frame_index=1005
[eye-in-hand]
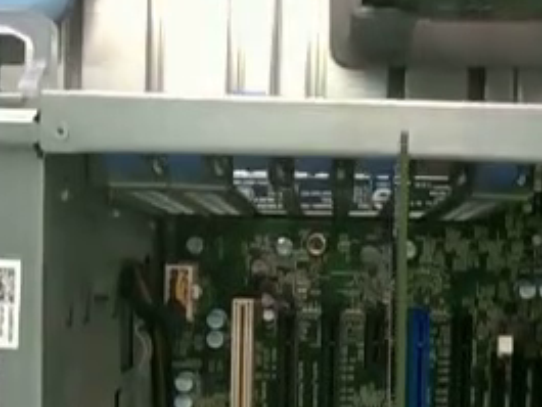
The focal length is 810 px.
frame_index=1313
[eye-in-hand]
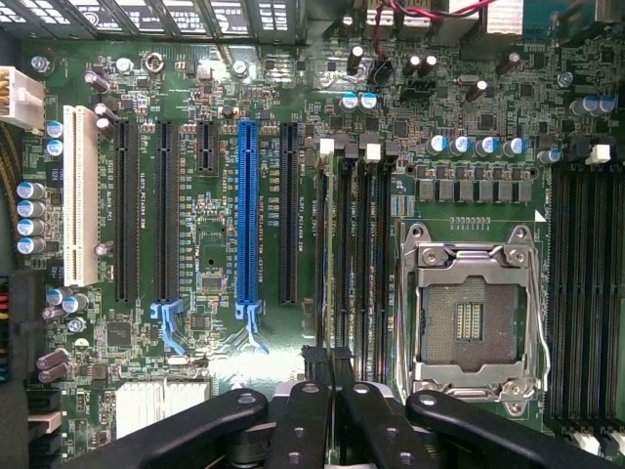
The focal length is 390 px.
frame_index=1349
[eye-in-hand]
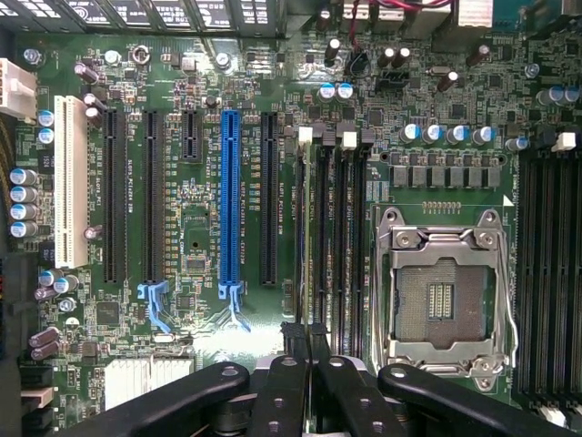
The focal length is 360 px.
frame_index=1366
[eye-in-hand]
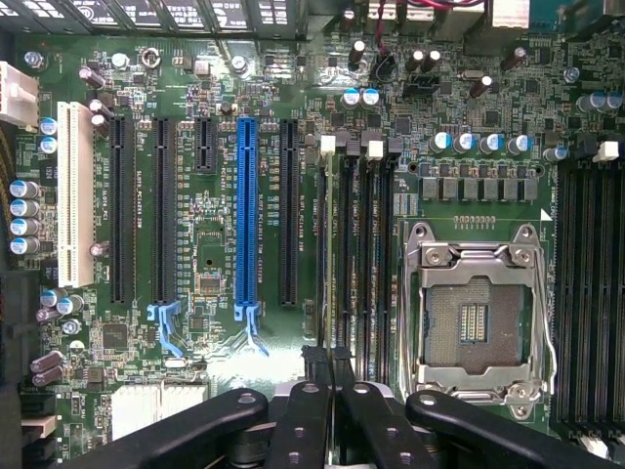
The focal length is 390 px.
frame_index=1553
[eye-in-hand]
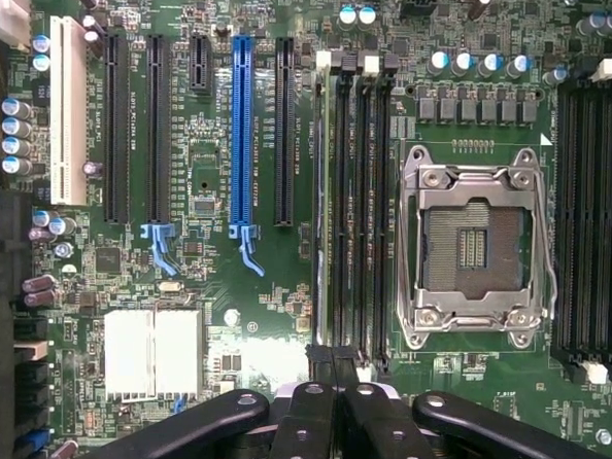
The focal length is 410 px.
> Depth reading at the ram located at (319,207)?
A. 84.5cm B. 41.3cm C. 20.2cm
C.
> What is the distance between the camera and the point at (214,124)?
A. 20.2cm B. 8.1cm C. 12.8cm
A.
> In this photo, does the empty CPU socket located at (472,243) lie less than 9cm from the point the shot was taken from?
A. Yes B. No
B.
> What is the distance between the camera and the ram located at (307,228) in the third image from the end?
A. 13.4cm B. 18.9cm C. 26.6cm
B.
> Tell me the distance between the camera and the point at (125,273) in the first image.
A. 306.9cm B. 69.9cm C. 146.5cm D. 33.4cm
D.
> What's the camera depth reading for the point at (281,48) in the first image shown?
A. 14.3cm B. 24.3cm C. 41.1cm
C.
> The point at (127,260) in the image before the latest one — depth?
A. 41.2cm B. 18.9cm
B.
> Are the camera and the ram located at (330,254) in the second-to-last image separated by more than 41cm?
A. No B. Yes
A.
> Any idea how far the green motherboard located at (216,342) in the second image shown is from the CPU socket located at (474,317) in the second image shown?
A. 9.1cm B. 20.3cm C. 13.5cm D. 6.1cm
C.
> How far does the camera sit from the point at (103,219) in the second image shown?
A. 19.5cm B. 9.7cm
A.
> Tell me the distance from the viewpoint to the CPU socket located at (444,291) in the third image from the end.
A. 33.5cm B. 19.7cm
B.
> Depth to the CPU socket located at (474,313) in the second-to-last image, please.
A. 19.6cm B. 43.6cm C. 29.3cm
A.
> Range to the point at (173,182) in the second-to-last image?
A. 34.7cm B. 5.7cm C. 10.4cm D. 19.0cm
D.
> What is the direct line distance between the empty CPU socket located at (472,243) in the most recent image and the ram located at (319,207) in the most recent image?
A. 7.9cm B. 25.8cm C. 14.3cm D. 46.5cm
A.
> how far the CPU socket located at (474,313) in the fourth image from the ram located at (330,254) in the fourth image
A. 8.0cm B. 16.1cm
A.
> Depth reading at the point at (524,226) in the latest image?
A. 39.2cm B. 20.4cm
B.
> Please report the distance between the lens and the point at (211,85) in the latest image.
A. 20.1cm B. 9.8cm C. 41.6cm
A.
